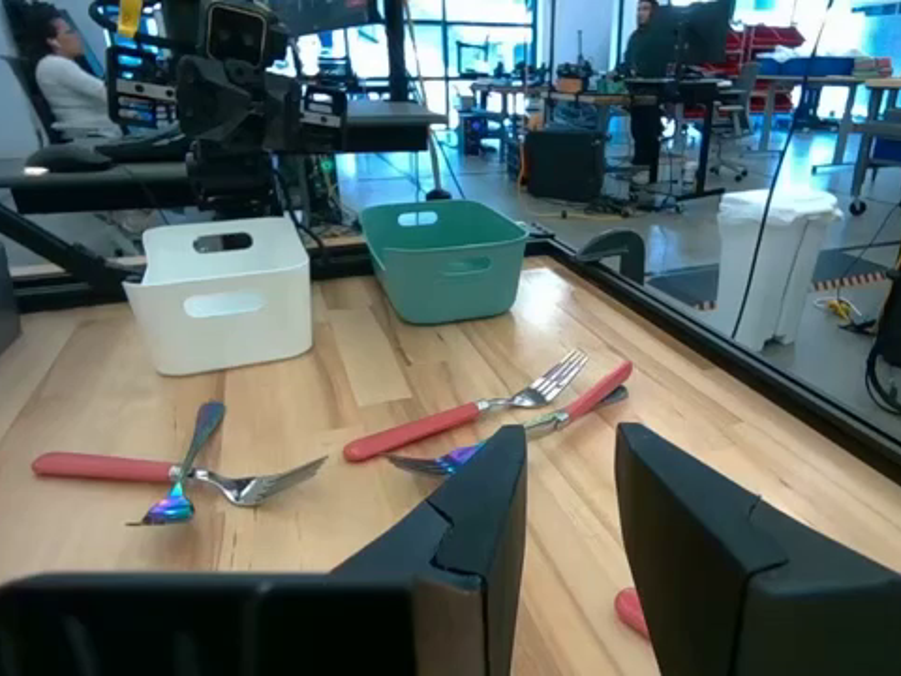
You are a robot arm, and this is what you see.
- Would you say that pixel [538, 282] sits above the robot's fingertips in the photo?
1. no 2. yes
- 2. yes
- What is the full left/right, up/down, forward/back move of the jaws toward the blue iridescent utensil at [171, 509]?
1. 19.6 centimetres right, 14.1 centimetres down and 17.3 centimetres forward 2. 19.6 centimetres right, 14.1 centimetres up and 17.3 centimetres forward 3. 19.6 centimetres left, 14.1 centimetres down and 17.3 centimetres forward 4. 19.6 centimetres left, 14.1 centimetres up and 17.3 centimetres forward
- 3. 19.6 centimetres left, 14.1 centimetres down and 17.3 centimetres forward
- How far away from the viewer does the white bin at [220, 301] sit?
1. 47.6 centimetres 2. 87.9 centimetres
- 1. 47.6 centimetres
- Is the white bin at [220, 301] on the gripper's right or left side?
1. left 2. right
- 1. left
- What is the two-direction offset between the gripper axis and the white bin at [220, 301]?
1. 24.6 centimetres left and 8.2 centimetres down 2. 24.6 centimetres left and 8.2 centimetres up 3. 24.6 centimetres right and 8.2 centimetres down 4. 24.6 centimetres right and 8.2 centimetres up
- 1. 24.6 centimetres left and 8.2 centimetres down
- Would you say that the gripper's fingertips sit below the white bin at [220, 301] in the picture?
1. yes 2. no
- 1. yes
